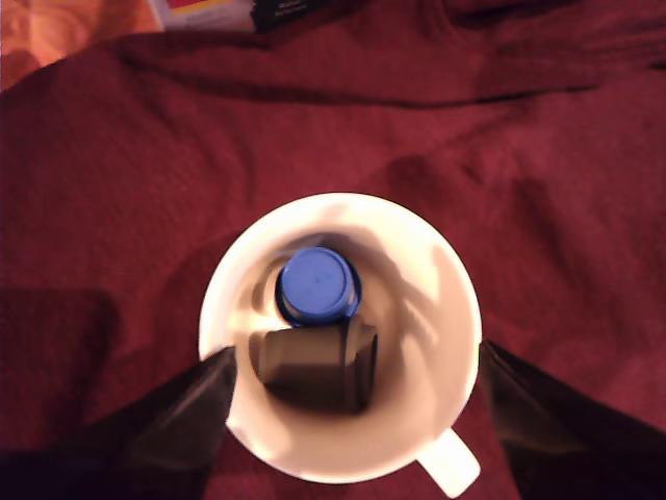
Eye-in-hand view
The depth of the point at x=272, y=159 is 8.5 inches.
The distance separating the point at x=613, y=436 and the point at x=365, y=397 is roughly 4.0 inches.
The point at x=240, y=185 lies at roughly 8.4 inches from the camera.
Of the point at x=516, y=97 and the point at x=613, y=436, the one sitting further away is the point at x=516, y=97.
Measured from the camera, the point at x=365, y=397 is 6.8 inches away.
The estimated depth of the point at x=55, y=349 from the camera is 7.6 inches.
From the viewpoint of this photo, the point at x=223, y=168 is 8.4 inches away.
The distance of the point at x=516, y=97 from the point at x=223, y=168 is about 5.8 inches.
